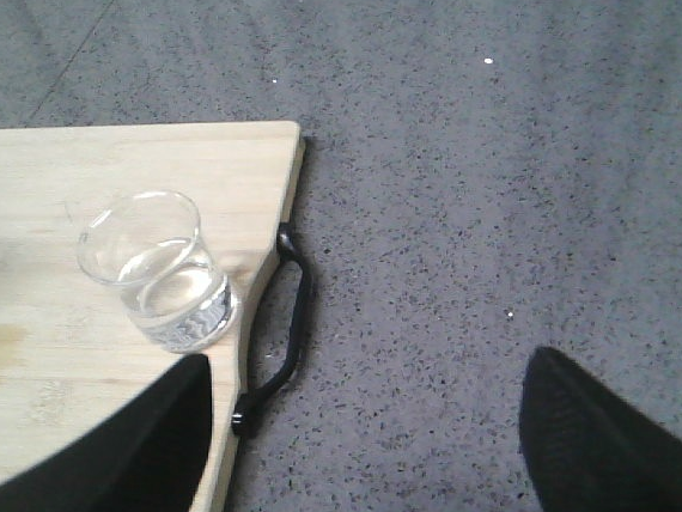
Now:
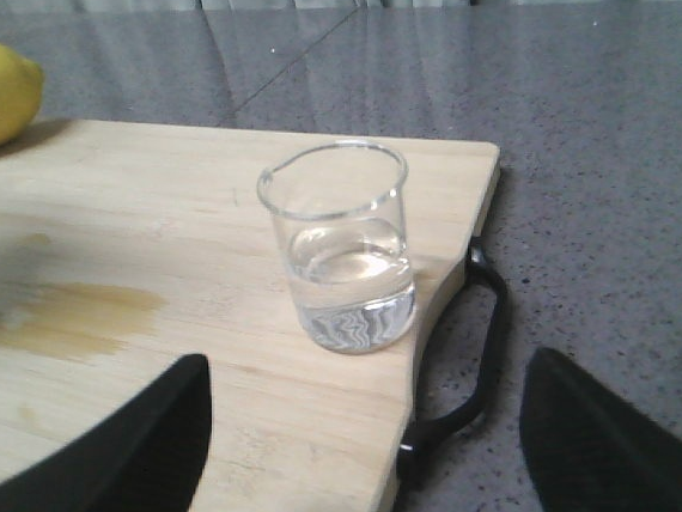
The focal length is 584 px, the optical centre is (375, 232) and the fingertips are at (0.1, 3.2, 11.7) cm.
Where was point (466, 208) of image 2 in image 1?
[273, 197]
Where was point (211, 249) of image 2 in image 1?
[56, 272]
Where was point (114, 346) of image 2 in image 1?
out of view
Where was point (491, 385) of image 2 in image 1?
[301, 347]
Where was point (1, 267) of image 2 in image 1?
out of view
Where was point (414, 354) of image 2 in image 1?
[239, 342]
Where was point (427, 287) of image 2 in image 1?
[245, 281]
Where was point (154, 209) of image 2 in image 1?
out of view
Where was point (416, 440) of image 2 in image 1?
[245, 408]
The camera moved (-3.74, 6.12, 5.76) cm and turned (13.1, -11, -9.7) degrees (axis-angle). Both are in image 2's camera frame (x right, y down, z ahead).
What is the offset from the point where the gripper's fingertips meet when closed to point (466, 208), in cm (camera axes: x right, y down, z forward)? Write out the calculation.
Match in image 1: (273, 197)
Lens distortion: small
Without the rotation = (273, 197) rotated by (-13.1, 11, 9.7) degrees = (382, 324)
Disparity in y = 324 − 208 = 116 px
Pixels from centre = 324 − 232 = 92 px
Depth = (focal length × move down − pixels from centre × move ahead) / disparity = (584 × 6.12 − 92 × 5.76) / 116 = (3574.08 − 529.92) / 116 = 3044.16 / 116 = 26.2 cm
Right of the camera = (x − centre x) × depth / focal length = (466 − 375) × 26.2 / 584 = 4.1 cm
Down from the camera = (y − centre y) × depth / focal length = (208 − 232) × 26.2 / 584 = -1.1 cm
Offset = (right, down, depth) − fingertips = (4.1, -1.1, 26.2) − (0.1, 3.2, 11.7) = (4.0, -4.3, 14.5) cm
Between the fingers? no
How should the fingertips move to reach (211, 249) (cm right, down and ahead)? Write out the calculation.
Match in image 1: (56, 272)
Lens distortion: small
Without the rotation = (56, 272) rotated by (-13.1, 11, 9.7) degrees = (169, 358)
Disparity in y = 358 − 249 = 109 px
Pixels from centre = 358 − 232 = 126 px
Depth = (focal length × move down − pixels from centre × move ahead) / disparity = (584 × 6.12 − 126 × 5.76) / 109 = (3574.08 − 725.76) / 109 = 2848.32 / 109 = 26.1 cm
Right of the camera = (x − centre x) × depth / focal length = (211 − 375) × 26.1 / 584 = -7.3 cm
Down from the camera = (y − centre y) × depth / focal length = (249 − 232) × 26.1 / 584 = 0.8 cm
Offset = (right, down, depth) − fingertips = (-7.3, 0.8, 26.1) − (0.1, 3.2, 11.7) = (-7.4, -2.4, 14.4) cm
Between the fingers? no
